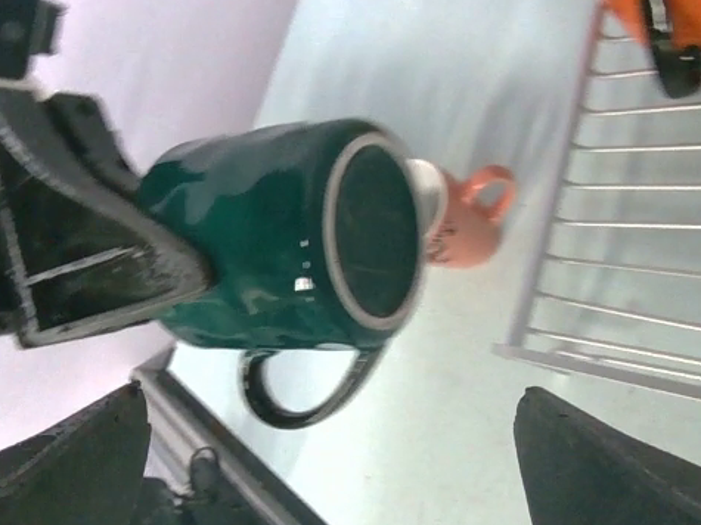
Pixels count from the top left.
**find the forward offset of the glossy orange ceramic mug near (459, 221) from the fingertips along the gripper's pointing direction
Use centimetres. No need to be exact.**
Around 24 centimetres to go.

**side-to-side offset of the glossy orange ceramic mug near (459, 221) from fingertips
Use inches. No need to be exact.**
From here, 3 inches to the right.

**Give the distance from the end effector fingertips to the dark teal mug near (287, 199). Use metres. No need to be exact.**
Something like 0.08 metres.

